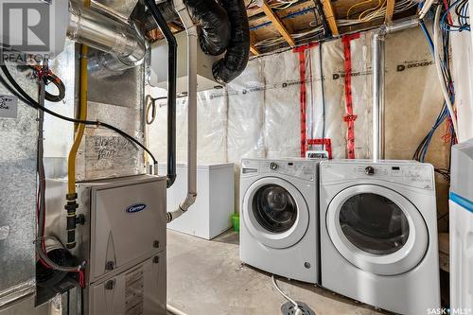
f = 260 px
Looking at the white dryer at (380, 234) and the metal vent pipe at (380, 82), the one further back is the metal vent pipe.
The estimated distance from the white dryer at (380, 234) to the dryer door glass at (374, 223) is 0.07 meters.
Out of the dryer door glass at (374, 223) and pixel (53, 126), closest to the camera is pixel (53, 126).
